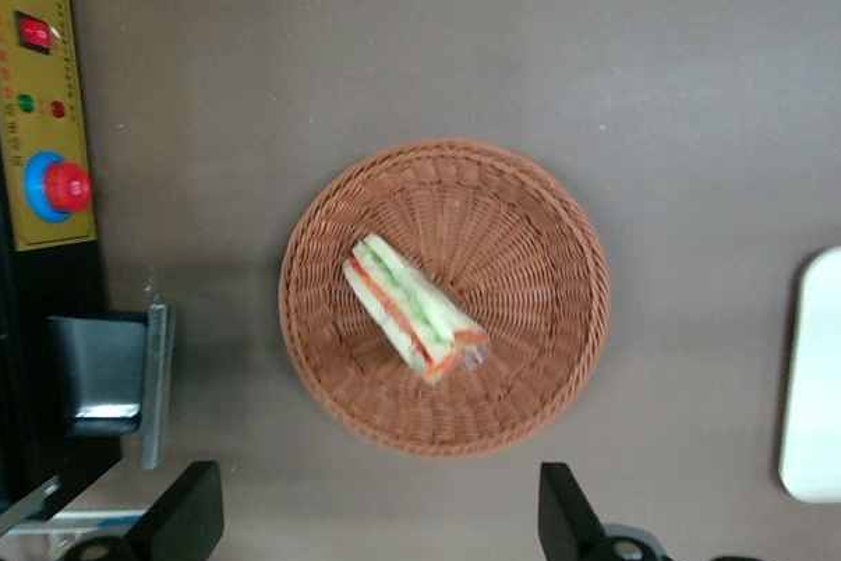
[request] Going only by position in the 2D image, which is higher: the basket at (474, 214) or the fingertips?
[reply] The basket at (474, 214)
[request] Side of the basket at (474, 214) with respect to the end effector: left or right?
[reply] Right
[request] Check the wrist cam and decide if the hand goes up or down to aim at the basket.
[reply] Up
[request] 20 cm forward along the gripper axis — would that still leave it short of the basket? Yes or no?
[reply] Yes
